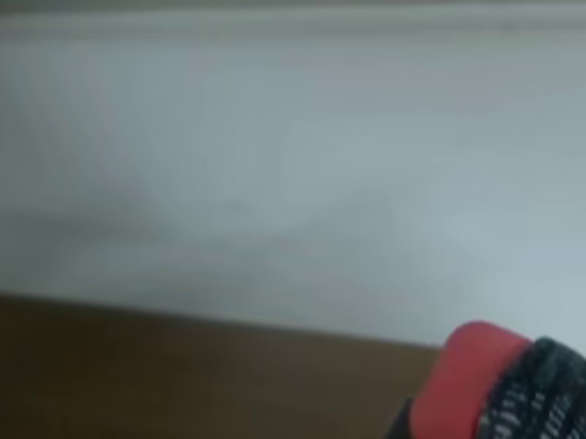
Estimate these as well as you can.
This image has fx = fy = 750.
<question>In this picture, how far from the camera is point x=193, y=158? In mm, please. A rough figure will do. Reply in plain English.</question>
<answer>It's about 743 mm away.</answer>
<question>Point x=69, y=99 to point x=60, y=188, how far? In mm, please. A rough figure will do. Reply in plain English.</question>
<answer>Looks like 134 mm.</answer>
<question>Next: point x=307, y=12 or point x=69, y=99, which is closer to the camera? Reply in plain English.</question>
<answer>Point x=307, y=12 is closer.</answer>
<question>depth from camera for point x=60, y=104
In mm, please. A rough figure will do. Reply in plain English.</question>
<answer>Roughly 769 mm from the viewpoint.</answer>
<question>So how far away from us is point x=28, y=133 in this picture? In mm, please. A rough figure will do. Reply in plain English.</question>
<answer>Somewhere near 820 mm.</answer>
